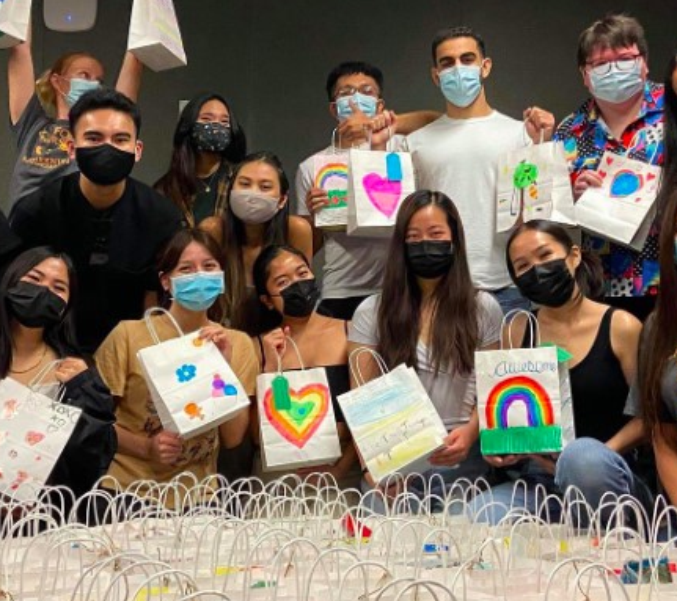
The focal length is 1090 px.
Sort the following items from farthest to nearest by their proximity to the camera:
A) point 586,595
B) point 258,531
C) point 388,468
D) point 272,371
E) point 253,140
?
point 253,140, point 272,371, point 388,468, point 258,531, point 586,595

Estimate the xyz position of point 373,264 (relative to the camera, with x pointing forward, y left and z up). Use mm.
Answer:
(4157, -132, 137)

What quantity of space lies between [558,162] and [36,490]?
2.03 meters

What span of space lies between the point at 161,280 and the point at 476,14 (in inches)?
141

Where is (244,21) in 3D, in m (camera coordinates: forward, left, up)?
(6.62, 0.57, 1.69)

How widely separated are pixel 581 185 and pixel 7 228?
78.5 inches

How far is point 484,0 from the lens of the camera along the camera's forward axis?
21.6 ft

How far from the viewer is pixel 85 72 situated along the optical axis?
14.3 feet

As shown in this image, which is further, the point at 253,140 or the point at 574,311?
the point at 253,140

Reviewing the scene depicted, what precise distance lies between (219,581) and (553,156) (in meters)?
2.20

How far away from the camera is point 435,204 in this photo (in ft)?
12.1

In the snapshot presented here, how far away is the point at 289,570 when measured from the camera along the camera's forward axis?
2133 mm

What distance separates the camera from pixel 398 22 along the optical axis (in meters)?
6.63

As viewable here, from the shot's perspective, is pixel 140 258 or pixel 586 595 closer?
pixel 586 595

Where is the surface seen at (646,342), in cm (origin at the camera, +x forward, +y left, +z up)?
(316, -89, -12)

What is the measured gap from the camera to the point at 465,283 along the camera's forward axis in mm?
3671

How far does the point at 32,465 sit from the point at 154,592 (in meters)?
1.10

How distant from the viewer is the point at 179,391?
3333 mm

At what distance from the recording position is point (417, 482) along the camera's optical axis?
3.62 m

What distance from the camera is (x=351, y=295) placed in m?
4.19

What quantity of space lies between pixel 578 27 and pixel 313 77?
1.62 meters

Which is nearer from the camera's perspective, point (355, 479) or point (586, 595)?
point (586, 595)

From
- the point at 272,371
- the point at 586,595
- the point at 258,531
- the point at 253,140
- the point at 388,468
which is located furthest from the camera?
the point at 253,140
